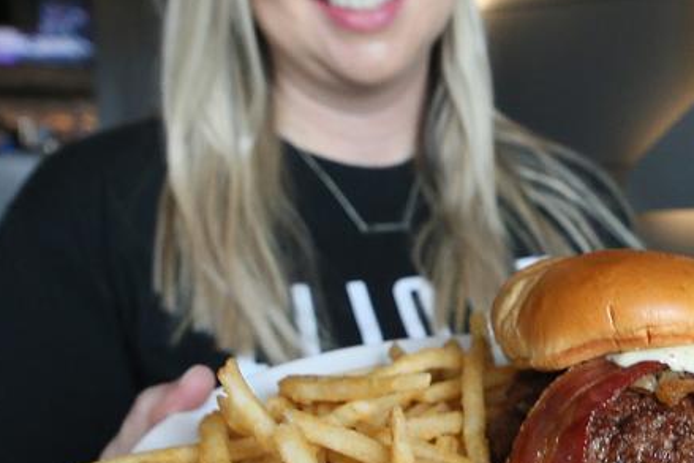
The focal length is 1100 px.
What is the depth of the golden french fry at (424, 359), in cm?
53.3
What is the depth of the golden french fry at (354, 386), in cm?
50.0
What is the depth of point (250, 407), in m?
0.45
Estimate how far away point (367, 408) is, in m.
0.49
